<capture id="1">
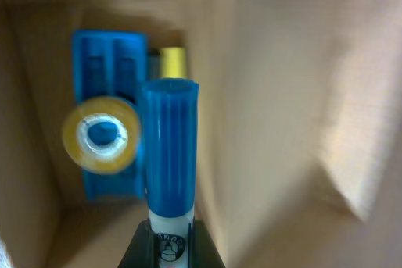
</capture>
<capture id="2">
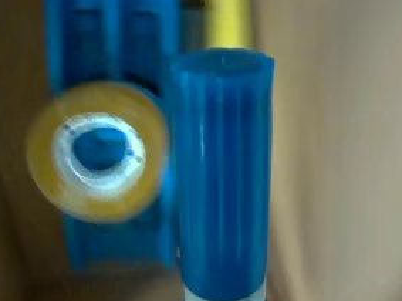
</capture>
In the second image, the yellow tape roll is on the left.
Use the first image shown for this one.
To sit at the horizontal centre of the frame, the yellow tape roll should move right.
